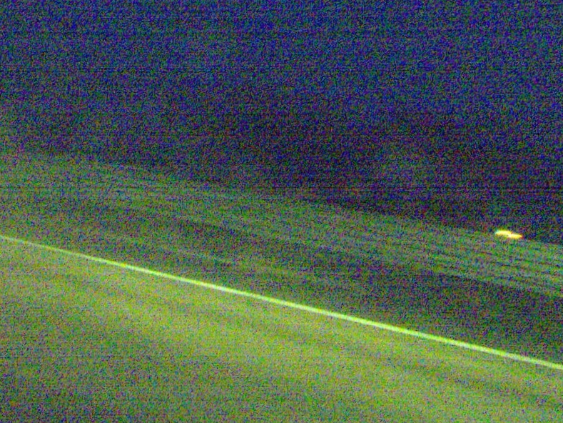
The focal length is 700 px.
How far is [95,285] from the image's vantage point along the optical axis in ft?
28.8

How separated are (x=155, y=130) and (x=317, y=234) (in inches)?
997

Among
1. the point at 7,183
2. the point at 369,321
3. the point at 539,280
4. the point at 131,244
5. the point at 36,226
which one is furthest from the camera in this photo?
the point at 7,183

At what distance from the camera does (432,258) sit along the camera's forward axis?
38.9 ft

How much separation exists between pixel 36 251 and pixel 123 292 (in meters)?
3.21

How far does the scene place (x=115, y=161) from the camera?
1593 centimetres

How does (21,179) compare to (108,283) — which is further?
(21,179)

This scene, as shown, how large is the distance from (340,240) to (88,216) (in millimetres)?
5468

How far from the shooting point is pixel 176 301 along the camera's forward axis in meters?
8.66

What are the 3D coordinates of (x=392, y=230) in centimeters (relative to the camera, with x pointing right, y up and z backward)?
(179, -29, -1209)

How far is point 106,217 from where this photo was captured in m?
14.3

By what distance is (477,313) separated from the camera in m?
11.4

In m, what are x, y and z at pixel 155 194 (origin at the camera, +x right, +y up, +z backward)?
(-2.53, 0.31, -13.83)

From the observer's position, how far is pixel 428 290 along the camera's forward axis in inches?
480

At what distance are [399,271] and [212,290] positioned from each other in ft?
14.3

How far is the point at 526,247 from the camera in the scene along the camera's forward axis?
448 inches

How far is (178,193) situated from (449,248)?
16.8 ft

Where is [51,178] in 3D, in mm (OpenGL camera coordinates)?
(-5049, 682, -14888)

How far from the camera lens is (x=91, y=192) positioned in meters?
14.5

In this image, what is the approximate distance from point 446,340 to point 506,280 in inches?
127

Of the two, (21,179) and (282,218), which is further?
(21,179)

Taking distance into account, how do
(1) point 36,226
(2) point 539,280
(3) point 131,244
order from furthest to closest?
(1) point 36,226 > (3) point 131,244 > (2) point 539,280

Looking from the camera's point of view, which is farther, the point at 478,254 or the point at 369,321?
the point at 478,254
